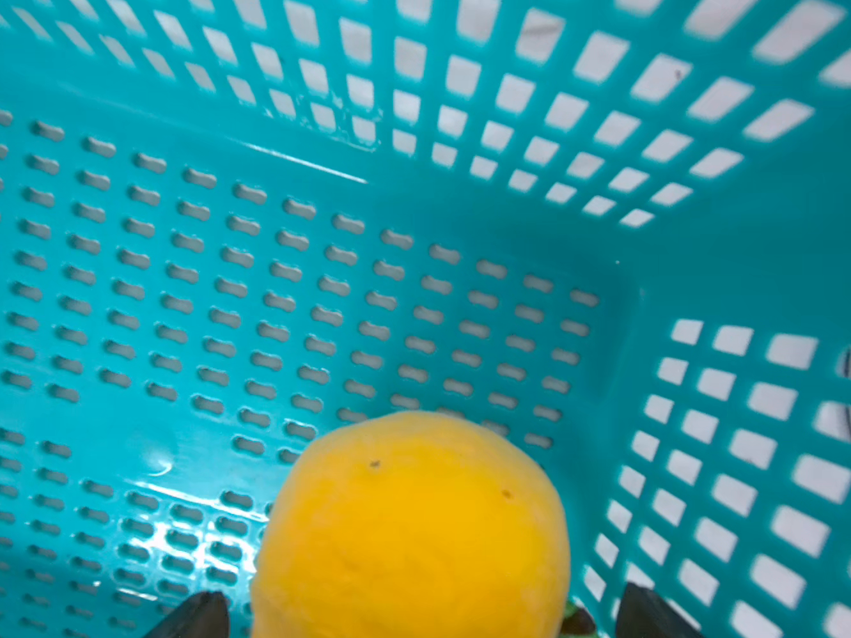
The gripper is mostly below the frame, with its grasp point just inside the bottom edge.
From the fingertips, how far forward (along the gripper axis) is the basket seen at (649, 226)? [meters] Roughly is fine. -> 0.06
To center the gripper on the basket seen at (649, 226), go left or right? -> right
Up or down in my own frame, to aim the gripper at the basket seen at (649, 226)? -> up
